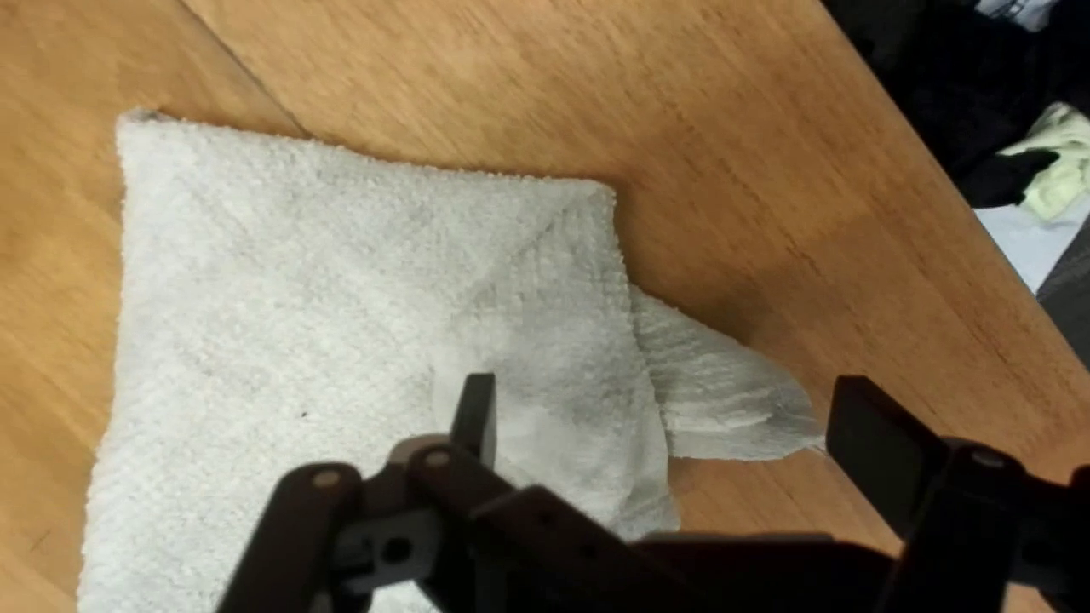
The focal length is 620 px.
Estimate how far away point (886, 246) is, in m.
0.20
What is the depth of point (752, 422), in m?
0.19
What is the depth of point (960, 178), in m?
0.97
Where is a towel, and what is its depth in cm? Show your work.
Position in the image: (290, 307)
Opposite edges: (115, 362), (816, 421)
Apparent span = √((816 − 115)² + (421 − 362)²) = 703 px
True span ≈ 22.8 cm
Depth = focal length × true span / apparent span = 620 × 22.8 / 703 = 20.1 cm
